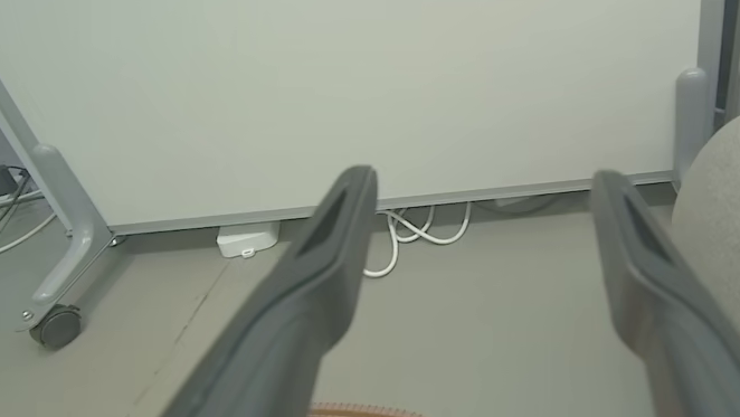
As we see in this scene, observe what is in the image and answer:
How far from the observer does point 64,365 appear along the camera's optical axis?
88.7 cm

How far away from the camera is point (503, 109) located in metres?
0.72

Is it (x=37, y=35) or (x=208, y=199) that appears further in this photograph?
(x=208, y=199)

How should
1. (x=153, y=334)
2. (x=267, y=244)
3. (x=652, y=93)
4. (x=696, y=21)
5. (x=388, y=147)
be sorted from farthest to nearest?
(x=267, y=244)
(x=153, y=334)
(x=388, y=147)
(x=652, y=93)
(x=696, y=21)

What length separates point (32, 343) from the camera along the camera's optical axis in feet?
3.10

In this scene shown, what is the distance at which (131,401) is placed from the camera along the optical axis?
2.599ft

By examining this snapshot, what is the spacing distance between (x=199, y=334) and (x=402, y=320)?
0.968 feet

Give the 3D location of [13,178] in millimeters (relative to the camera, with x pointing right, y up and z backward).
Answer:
(-778, 73, -1373)

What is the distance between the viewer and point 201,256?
1.01 metres

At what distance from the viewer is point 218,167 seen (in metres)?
0.89

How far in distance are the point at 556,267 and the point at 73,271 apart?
73.1 centimetres

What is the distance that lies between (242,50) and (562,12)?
420mm

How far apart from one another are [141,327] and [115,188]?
222 millimetres

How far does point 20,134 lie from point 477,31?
0.70 meters

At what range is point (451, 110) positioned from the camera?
74.2cm

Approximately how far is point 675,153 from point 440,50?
0.37 meters

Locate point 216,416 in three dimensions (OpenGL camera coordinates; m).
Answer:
(-0.017, -0.023, -0.069)

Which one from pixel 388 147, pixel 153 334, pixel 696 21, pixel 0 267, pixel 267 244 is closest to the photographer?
pixel 696 21

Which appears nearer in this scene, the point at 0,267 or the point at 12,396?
the point at 12,396

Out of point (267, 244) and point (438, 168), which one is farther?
point (267, 244)

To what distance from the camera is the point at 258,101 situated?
2.616 feet

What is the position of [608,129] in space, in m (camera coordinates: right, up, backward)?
(0.328, 0.109, -0.709)

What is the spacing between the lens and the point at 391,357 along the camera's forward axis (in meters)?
0.73
